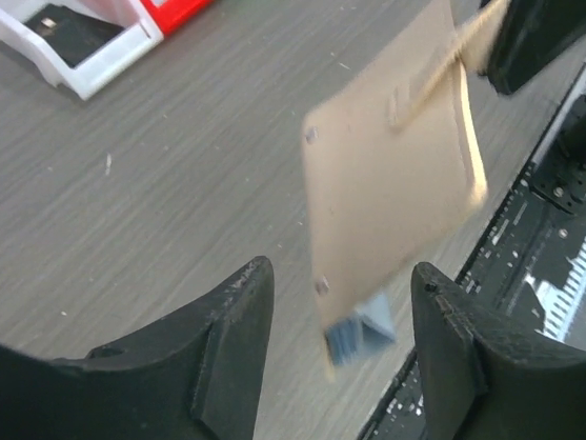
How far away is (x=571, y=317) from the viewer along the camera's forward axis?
482 mm

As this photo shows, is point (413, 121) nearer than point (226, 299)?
No

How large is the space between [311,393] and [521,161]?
0.391 m

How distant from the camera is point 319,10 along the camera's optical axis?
2.064 ft

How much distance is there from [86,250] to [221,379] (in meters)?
0.426

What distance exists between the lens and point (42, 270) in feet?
1.506

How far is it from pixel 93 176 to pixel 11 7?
244 millimetres

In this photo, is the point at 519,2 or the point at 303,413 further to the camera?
the point at 303,413

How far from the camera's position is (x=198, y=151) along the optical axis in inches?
20.63

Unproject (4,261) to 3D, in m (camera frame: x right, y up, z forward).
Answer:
(-0.268, -0.039, 0.459)

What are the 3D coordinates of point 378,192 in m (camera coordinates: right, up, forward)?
(0.027, 0.009, 0.140)

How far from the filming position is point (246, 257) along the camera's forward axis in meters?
0.481

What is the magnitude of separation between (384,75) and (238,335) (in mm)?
98

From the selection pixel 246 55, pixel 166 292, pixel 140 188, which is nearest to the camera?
pixel 166 292

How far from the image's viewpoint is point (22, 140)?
0.510 m

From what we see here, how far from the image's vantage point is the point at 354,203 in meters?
0.151

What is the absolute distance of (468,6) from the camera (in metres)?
0.668

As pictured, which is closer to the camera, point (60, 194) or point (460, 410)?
point (460, 410)

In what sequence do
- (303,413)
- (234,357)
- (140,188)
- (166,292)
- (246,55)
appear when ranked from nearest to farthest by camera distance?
1. (234,357)
2. (303,413)
3. (166,292)
4. (140,188)
5. (246,55)

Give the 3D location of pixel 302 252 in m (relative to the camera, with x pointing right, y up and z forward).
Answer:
(0.012, -0.034, 0.489)

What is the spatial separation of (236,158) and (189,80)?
11.9 centimetres

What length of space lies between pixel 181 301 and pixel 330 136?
0.331 metres

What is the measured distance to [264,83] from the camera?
57.0 centimetres
